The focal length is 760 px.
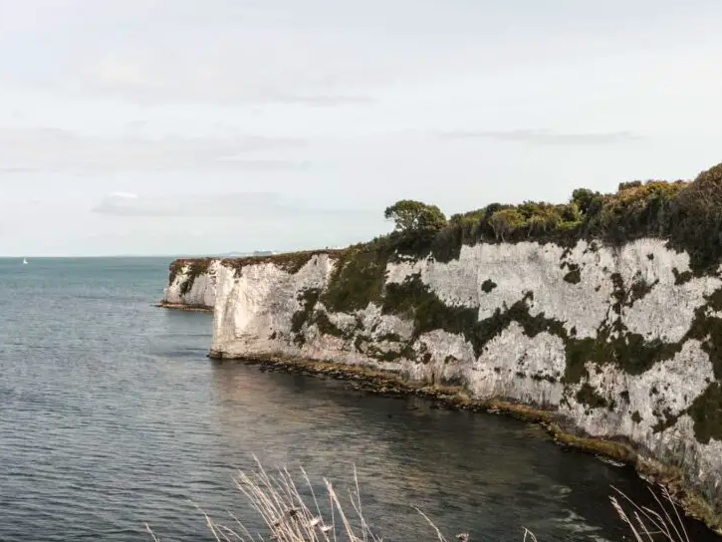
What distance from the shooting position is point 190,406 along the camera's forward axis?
200ft

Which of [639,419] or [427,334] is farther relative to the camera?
[427,334]

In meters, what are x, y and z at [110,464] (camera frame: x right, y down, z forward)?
(-14.36, 11.08, 43.07)

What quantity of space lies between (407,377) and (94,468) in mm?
37498

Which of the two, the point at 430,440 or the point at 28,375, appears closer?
the point at 430,440

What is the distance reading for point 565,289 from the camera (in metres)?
59.9

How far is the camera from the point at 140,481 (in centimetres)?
4012

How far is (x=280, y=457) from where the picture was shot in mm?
45763

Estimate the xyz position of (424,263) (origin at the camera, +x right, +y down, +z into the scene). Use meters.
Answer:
(6.64, -0.77, 79.79)

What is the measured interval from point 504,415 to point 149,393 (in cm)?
3058

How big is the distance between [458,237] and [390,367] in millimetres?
14632

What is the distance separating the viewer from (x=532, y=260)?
64.8 meters

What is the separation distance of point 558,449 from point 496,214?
1060 inches

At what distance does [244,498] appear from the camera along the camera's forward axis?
37887 millimetres

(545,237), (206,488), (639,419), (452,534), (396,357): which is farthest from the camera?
(396,357)

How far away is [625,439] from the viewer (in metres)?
47.3

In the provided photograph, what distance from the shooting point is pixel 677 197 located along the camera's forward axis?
47630 mm

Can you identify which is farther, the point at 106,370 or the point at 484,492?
the point at 106,370

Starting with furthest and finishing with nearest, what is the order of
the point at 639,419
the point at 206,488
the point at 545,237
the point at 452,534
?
the point at 545,237, the point at 639,419, the point at 206,488, the point at 452,534

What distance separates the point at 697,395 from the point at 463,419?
2098 cm

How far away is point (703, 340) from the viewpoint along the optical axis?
138ft

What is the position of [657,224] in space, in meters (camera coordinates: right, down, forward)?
(19.20, -2.99, 49.84)

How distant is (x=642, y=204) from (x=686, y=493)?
21158 millimetres
